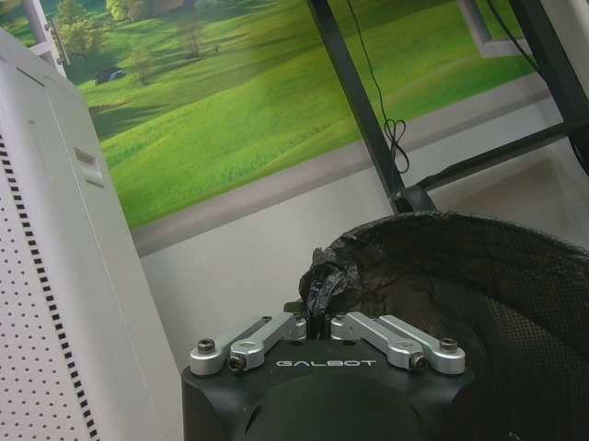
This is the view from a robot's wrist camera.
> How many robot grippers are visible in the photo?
There is one gripper.
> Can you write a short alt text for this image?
A tilted wrist-camera view of a robot gripper at a mesh container with a black plastic liner, with a green landscape picture on the wall behind.
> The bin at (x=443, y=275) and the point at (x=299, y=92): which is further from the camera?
The point at (x=299, y=92), it's more distant.
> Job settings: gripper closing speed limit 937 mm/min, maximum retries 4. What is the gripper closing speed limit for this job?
937 mm/min
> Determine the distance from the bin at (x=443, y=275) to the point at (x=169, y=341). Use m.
Roughly 0.901 m.
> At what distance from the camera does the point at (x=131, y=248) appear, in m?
It's 0.762 m away.
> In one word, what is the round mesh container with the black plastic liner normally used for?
Trash
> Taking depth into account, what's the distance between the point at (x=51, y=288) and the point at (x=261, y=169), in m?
My estimate is 0.639 m.
